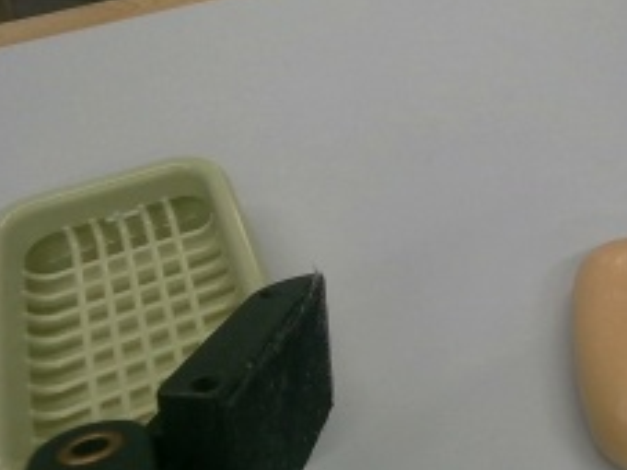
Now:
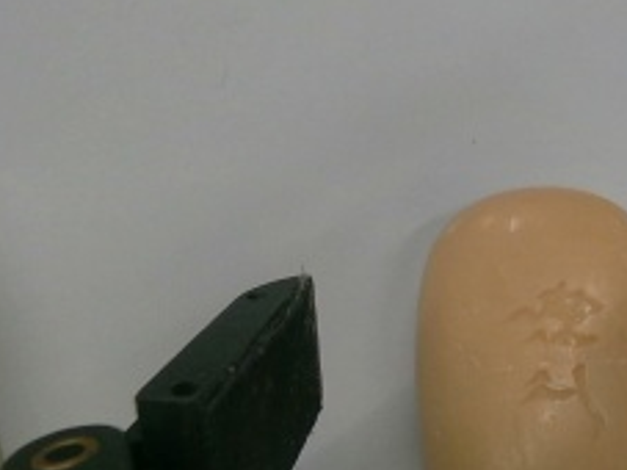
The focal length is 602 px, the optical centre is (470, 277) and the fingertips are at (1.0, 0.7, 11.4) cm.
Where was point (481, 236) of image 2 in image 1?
[613, 259]
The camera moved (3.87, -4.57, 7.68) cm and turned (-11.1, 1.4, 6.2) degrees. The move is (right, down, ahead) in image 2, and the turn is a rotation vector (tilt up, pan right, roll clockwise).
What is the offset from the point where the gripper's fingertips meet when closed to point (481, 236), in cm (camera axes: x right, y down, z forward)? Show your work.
In image 1: (613, 259)
Lens distortion: small
With the camera's turn undone = (613, 259) rotated by (11.1, -1.4, -6.2) degrees = (592, 126)
Shift in x = 592 - 481 = 111 px
Pixels from centre = 592 - 470 = 122 px
Depth = (focal length · move right - pixels from centre · move ahead) / shift = (602 · 3.87 - 122 · 7.68) / 111 = (2329.74 - 936.96) / 111 = 1392.78 / 111 = 12.5 cm
Right of the camera = (x - centre x) · depth / focal length = (481 - 470) · 12.5 / 602 = 0.2 cm
Down from the camera = (y - centre y) · depth / focal length = (236 - 277) · 12.5 / 602 = -0.9 cm
Offset = (right, down, depth) - fingertips = (0.2, -0.9, 12.5) - (1.0, 0.7, 11.4) = (-0.8, -1.6, 1.1) cm
Between the fingers? no
